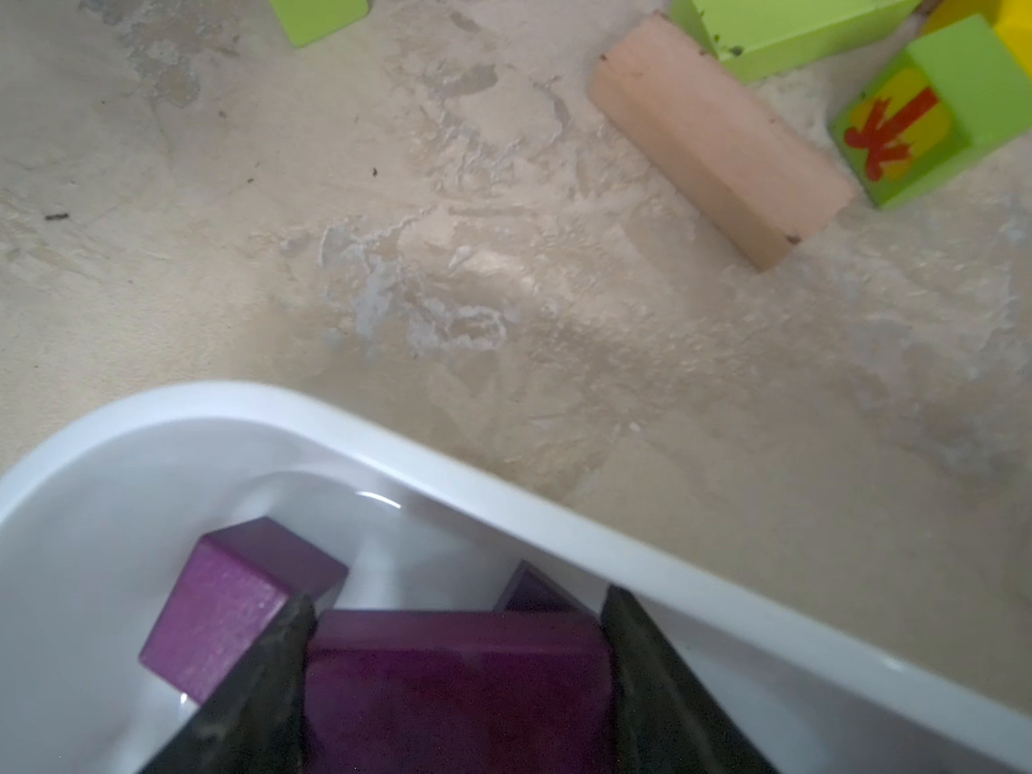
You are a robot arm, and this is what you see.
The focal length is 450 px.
Q: To push the purple block at (248, 566) away from the wooden block at (765, 184), should I put my hand on the right or left side of the purple block at (248, 566), as seen from the camera?
A: Right.
Q: If you number the objects in this photo along a horizontal line so that the purple block at (248, 566) gets a smaller number than the purple cube at (533, 594), do you start counting from the left or right?
A: Left.
Q: If air were blown at the wooden block at (765, 184) from the photo's middle outward, which way would the wooden block at (765, 184) be pushed, right or left?
A: Right.
Q: Scanning this photo from top to bottom, which of the purple cube at (533, 594) or the wooden block at (765, 184) do you reach last?
A: The purple cube.
Q: With y growing downward, would a filter keeping objects whose y is greater than the y of the wooden block at (765, 184) keep the purple cube at (533, 594)?
A: Yes.
